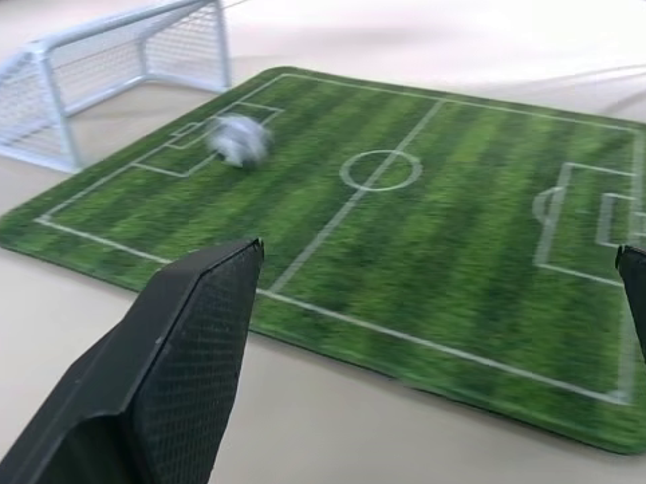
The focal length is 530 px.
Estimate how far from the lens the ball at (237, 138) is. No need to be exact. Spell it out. twenty-four centimetres
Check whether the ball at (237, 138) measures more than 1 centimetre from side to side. yes
